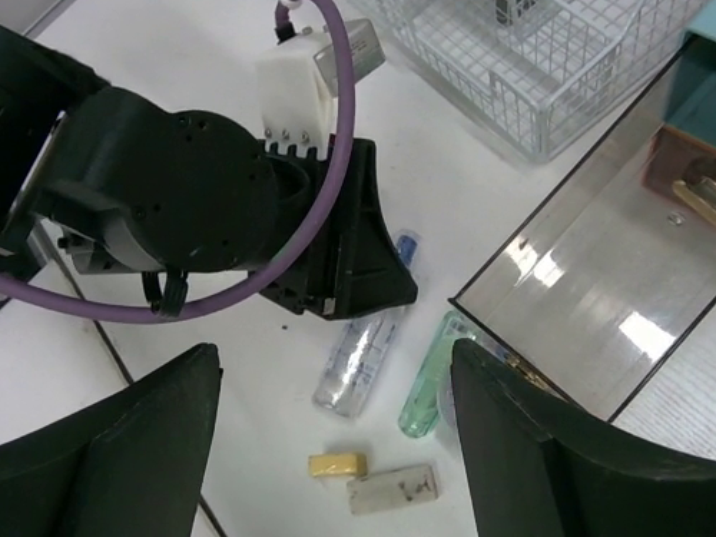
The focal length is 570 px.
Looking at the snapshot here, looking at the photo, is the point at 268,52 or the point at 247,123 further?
the point at 247,123

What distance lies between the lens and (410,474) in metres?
0.343

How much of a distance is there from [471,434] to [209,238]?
0.387ft

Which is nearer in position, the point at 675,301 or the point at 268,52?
the point at 268,52

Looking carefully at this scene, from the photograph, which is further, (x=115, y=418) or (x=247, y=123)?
(x=247, y=123)

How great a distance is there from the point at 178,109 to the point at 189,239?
386mm

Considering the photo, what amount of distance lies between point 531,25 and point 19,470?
0.467 metres

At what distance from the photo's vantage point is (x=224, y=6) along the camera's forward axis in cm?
57.0

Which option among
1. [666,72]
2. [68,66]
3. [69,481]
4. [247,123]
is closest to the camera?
[69,481]

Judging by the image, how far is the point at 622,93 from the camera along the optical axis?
1.309 feet

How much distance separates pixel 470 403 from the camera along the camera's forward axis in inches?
4.93

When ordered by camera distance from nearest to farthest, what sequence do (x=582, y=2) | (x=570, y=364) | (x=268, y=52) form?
(x=268, y=52) < (x=570, y=364) < (x=582, y=2)

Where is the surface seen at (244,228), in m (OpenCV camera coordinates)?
(-0.042, -0.015, 0.208)

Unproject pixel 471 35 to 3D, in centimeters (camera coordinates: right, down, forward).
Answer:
(9.2, -18.8, 46.0)

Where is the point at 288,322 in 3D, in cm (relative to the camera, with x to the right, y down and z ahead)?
(-5.1, 4.0, 41.6)

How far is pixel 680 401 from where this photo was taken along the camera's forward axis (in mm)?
321

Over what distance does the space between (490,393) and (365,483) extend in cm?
26.8

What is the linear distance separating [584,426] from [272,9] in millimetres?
545

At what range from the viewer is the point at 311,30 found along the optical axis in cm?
29.2

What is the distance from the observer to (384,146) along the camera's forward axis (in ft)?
1.466

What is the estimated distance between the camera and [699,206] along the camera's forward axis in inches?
13.25

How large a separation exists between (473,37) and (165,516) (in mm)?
441

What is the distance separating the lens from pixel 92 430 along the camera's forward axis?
0.087m
